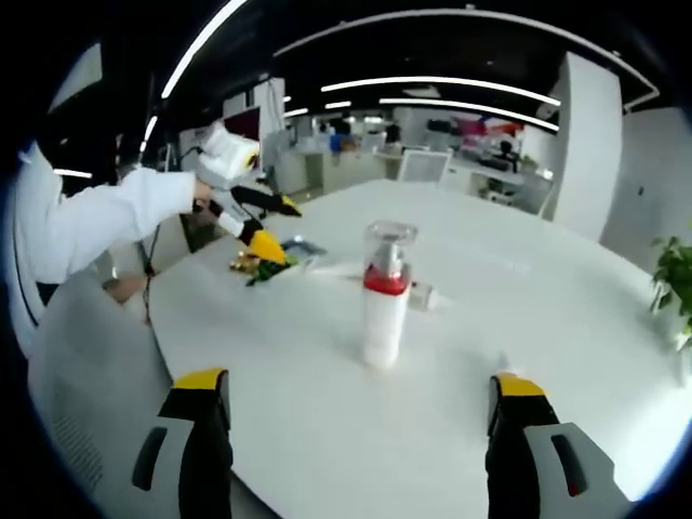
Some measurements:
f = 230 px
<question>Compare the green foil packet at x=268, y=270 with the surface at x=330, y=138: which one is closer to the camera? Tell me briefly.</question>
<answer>Pretty sure it's the green foil packet at x=268, y=270.</answer>
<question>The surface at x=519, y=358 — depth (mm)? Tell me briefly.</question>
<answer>It's 244 millimetres away.</answer>
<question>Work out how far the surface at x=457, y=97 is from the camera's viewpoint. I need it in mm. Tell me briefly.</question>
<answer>Its depth is about 3149 millimetres.</answer>
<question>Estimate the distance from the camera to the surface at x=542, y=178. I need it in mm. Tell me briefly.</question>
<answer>Around 1475 millimetres.</answer>
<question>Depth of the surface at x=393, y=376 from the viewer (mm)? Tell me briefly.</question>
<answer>Maybe 242 millimetres.</answer>
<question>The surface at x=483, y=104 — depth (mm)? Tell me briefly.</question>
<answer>The surface at x=483, y=104 sits about 3053 millimetres away.</answer>
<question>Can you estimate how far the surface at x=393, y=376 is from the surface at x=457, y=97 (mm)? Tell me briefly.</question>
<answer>Just about 4836 millimetres.</answer>
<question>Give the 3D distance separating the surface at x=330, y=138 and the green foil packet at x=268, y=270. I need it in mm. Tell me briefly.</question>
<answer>Around 3030 millimetres, point to point.</answer>
